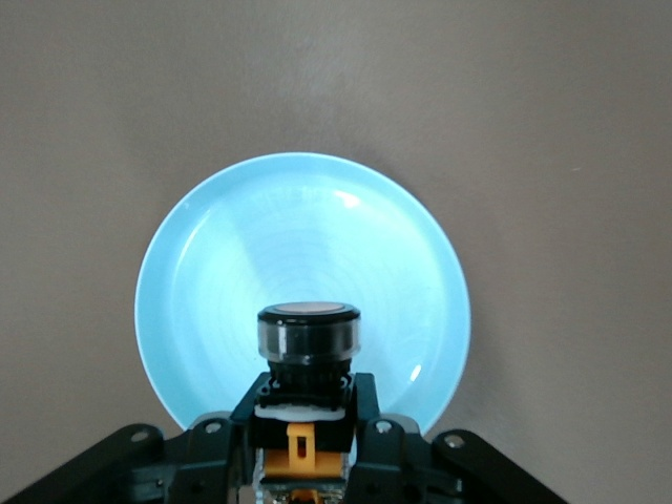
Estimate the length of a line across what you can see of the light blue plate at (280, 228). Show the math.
Physical size ~ 18.1 cm
Opposite edges: (138, 287), (467, 295)
Apparent size = sqrt((467 - 138)**2 + (295 - 287)**2) = 329 px
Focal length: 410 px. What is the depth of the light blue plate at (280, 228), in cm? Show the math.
Depth = focal length * physical size / apparent size = 410 * 18.1 / 329 = 22.6 cm
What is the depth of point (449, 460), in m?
0.10
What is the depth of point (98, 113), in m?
0.24
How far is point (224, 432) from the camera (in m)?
0.11
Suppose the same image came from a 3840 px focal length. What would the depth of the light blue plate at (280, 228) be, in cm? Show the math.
Depth = focal length * physical size / apparent size = 3840 * 18.1 / 329 = 211.3 cm
